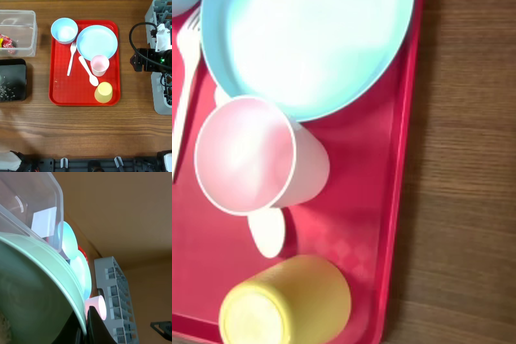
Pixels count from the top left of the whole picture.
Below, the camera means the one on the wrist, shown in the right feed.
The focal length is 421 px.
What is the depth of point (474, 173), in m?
0.307
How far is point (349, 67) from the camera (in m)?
0.332
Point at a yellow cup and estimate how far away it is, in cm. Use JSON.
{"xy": [284, 313], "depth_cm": 26.1}
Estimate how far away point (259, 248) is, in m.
0.362
